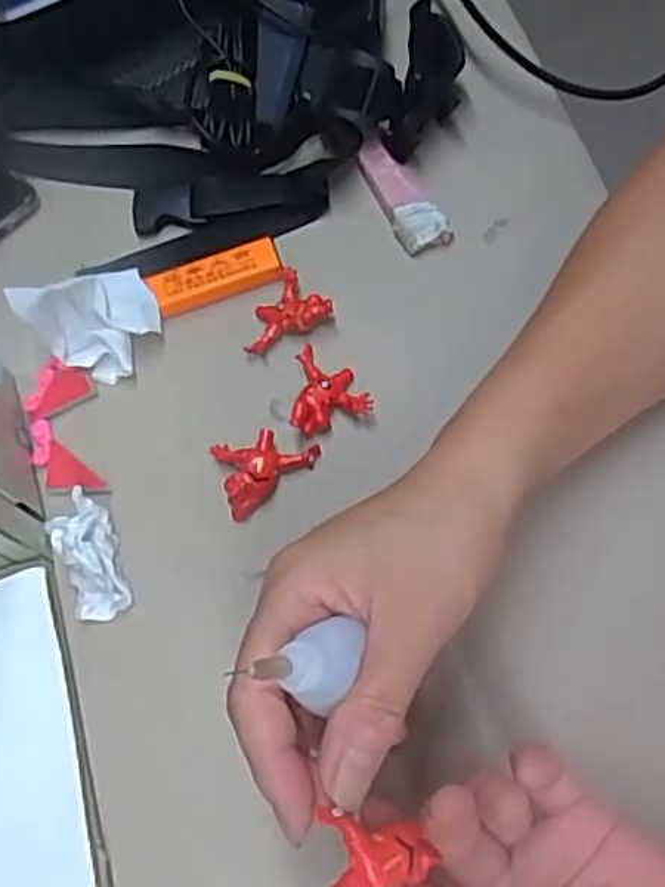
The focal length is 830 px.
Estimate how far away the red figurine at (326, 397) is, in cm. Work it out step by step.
Endpoints: (309, 343), (309, 439)
Physical size ~ 4.7 cm
Size in pixels = 439 - 343 = 96 px
Distance = focal length * physical size / size in pixels = 830 * 4.7 / 96 = 40.6 cm
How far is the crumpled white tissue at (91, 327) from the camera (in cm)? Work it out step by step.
Endpoints: (10, 309), (160, 310)
Physical size ~ 7.5 cm
Size in pixels = sqrt((160 - 10)**2 + (310 - 309)**2) = 150 px
Distance = focal length * physical size / size in pixels = 830 * 7.5 / 150 = 41.5 cm
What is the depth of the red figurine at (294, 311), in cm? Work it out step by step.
Endpoints: (312, 293), (259, 356)
Physical size ~ 4.2 cm
Size in pixels = sqrt((312 - 259)**2 + (356 - 293)**2) = 82 px
Distance = focal length * physical size / size in pixels = 830 * 4.2 / 82 = 42.5 cm
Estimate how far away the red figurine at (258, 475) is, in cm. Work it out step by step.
Endpoints: (224, 484), (320, 451)
Physical size ~ 4.9 cm
Size in pixels = sqrt((320 - 224)**2 + (484 - 451)**2) = 102 px
Distance = focal length * physical size / size in pixels = 830 * 4.9 / 102 = 39.9 cm
